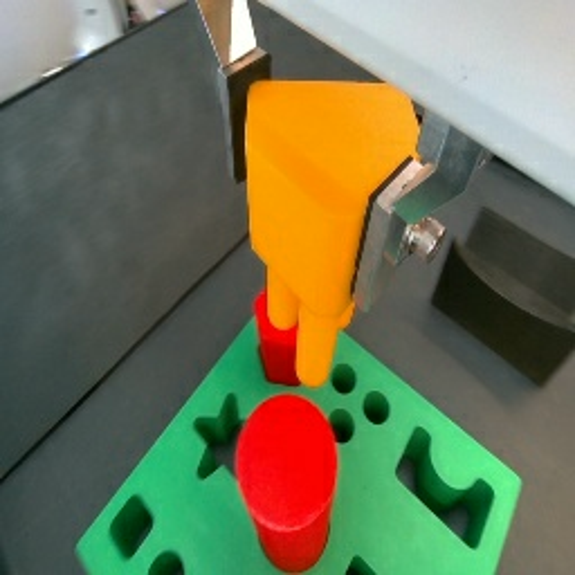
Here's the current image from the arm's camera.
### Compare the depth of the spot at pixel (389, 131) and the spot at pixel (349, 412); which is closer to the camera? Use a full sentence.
In the comparison between the spot at pixel (389, 131) and the spot at pixel (349, 412), the closer to the camera is the spot at pixel (389, 131).

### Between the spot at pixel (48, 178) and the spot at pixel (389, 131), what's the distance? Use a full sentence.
The distance separating the spot at pixel (48, 178) and the spot at pixel (389, 131) is roughly 13.5 inches.

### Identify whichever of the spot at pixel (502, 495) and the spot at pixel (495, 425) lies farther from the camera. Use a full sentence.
Looking at the spot at pixel (502, 495) and the spot at pixel (495, 425), the one further back is the spot at pixel (495, 425).

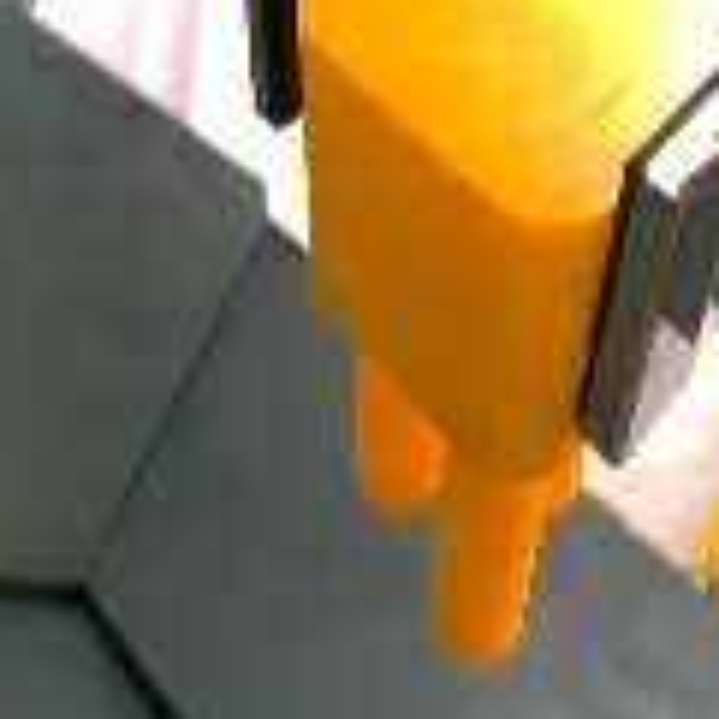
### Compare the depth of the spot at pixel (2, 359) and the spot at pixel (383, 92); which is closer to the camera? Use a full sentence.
In the comparison between the spot at pixel (2, 359) and the spot at pixel (383, 92), the closer to the camera is the spot at pixel (383, 92).

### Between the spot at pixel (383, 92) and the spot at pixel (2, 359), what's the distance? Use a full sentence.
The distance separating the spot at pixel (383, 92) and the spot at pixel (2, 359) is roughly 12.7 inches.

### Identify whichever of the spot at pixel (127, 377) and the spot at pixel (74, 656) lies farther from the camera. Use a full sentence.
Looking at the spot at pixel (127, 377) and the spot at pixel (74, 656), the one further back is the spot at pixel (127, 377).

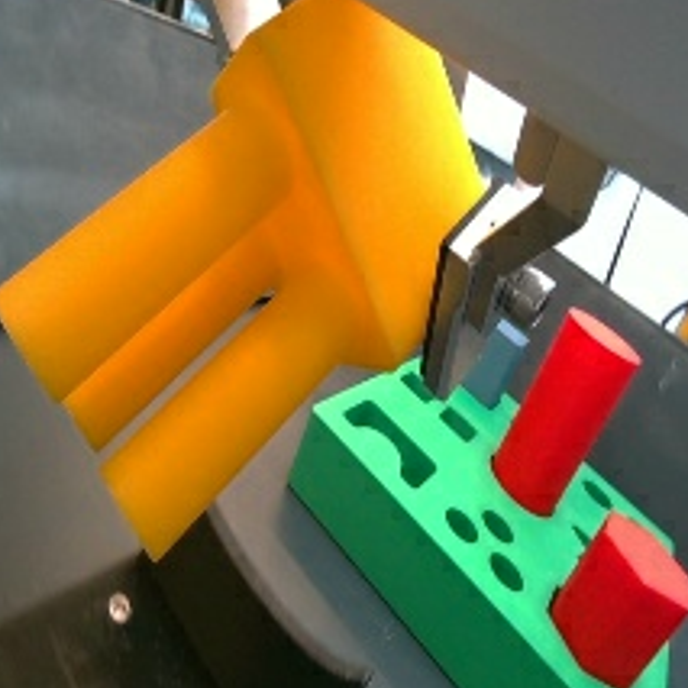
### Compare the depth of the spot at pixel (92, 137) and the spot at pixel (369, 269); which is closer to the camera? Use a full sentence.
In the comparison between the spot at pixel (92, 137) and the spot at pixel (369, 269), the closer to the camera is the spot at pixel (369, 269).

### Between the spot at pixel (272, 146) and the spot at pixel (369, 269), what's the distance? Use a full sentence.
The distance separating the spot at pixel (272, 146) and the spot at pixel (369, 269) is roughly 1.2 inches.

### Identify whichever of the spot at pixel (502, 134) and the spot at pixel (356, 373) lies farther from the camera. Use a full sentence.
Looking at the spot at pixel (502, 134) and the spot at pixel (356, 373), the one further back is the spot at pixel (502, 134).

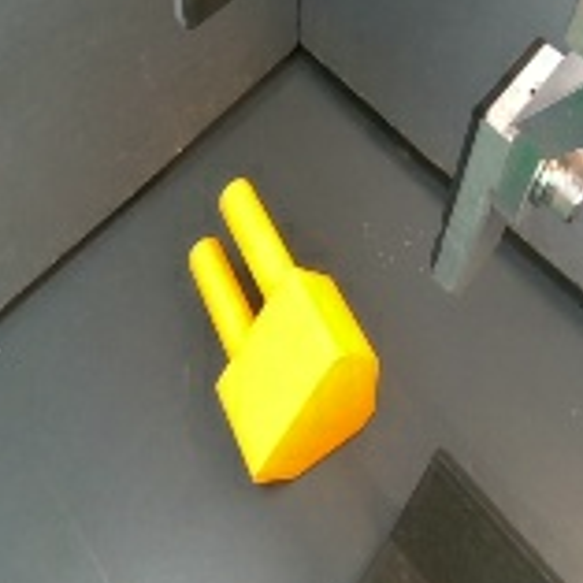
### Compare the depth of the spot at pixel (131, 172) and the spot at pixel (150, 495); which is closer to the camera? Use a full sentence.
In the comparison between the spot at pixel (131, 172) and the spot at pixel (150, 495), the closer to the camera is the spot at pixel (150, 495).

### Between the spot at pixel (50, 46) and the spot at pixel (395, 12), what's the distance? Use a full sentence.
The distance separating the spot at pixel (50, 46) and the spot at pixel (395, 12) is roughly 8.2 inches.

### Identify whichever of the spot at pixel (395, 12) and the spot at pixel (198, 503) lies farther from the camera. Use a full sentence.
Looking at the spot at pixel (395, 12) and the spot at pixel (198, 503), the one further back is the spot at pixel (395, 12).

